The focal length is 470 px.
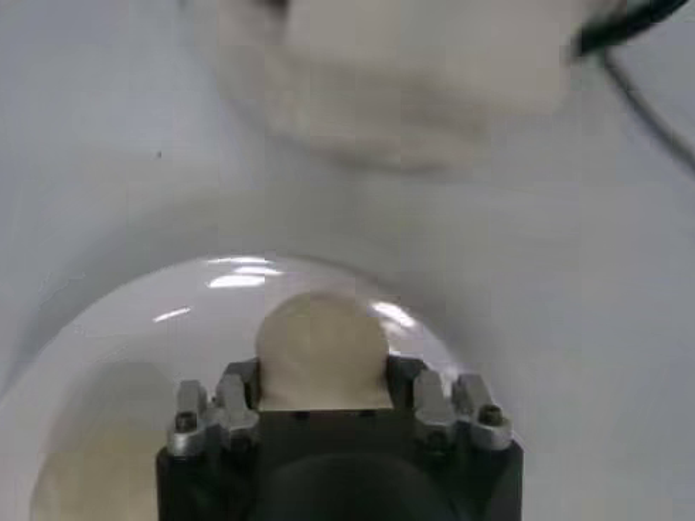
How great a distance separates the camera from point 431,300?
319mm

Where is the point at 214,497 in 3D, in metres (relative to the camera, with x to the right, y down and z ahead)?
(-0.036, 0.065, 0.123)

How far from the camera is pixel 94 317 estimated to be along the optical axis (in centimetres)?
25.8

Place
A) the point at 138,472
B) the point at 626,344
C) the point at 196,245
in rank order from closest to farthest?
the point at 138,472
the point at 196,245
the point at 626,344

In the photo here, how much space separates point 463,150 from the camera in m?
0.196

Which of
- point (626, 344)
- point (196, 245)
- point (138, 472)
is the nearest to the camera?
point (138, 472)

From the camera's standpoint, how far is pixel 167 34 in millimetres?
316

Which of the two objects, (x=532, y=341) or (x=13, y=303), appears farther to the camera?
(x=532, y=341)

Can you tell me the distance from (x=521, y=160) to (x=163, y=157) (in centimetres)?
25.1

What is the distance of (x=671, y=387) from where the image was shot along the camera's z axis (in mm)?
338

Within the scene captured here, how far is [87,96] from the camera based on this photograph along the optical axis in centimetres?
30.1

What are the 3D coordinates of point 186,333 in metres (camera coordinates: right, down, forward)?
(-0.098, 0.044, 0.275)

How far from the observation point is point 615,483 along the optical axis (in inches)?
12.64

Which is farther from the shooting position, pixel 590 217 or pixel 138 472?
pixel 590 217

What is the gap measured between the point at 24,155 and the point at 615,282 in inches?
16.25

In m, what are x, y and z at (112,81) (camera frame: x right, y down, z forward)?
(-0.160, -0.121, 0.305)

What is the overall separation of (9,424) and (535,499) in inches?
12.85

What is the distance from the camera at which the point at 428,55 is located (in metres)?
0.129

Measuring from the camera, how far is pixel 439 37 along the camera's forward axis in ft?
0.423

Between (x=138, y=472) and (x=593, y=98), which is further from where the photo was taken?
(x=593, y=98)

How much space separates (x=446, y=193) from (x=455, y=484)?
0.230 meters

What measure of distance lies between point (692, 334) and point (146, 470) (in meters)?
0.377

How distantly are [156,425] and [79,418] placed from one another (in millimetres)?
44
